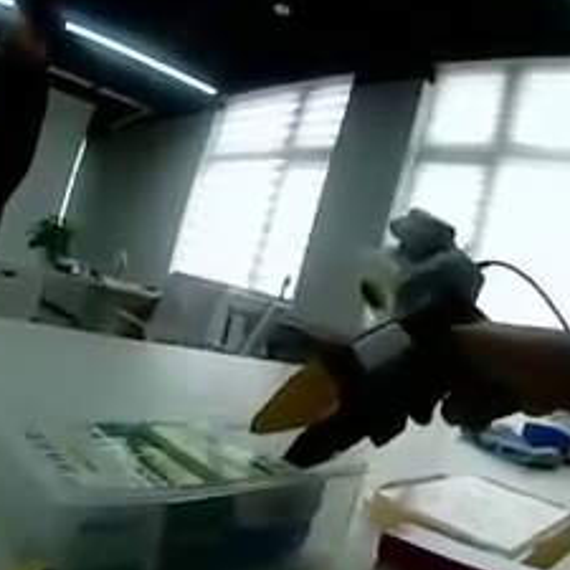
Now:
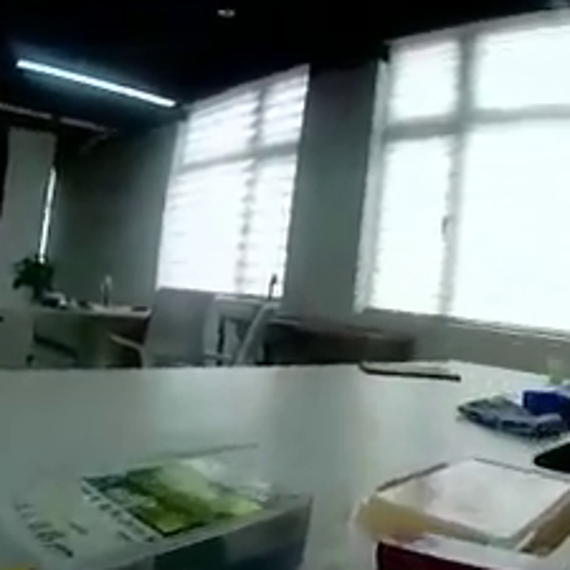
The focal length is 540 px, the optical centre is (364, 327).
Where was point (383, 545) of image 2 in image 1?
[388, 538]
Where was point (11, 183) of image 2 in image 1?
[43, 142]
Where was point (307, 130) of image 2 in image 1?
[343, 138]
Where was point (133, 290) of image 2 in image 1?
[146, 269]
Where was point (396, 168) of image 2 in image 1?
[426, 189]
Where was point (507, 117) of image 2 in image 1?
[545, 155]
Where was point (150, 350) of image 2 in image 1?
[154, 330]
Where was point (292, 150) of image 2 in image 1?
[325, 156]
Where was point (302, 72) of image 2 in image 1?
[347, 80]
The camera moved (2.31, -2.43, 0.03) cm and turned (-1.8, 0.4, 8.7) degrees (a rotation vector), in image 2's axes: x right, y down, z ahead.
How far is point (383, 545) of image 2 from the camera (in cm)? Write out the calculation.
In image 1: (388, 538)
Lens distortion: too large to triangulate
Estimated depth: about 38.7 cm
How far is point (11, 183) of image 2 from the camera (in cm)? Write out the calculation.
In image 1: (43, 142)
Lens distortion: too large to triangulate
Estimated depth: about 507.1 cm
